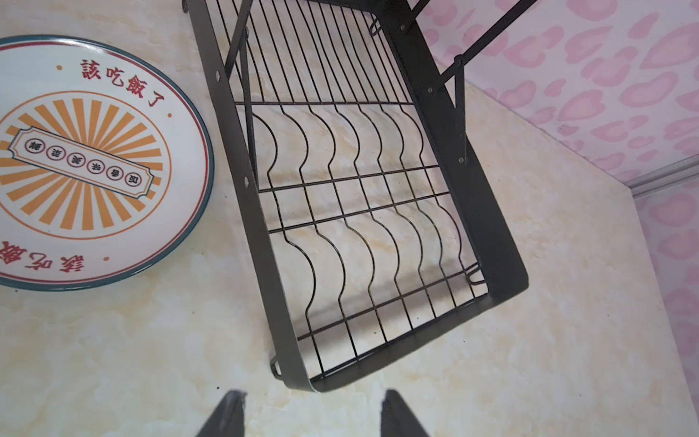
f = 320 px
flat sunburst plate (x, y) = x=47, y=163
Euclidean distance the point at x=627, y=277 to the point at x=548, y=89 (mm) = 354
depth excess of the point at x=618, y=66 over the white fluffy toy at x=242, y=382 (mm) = not in this picture
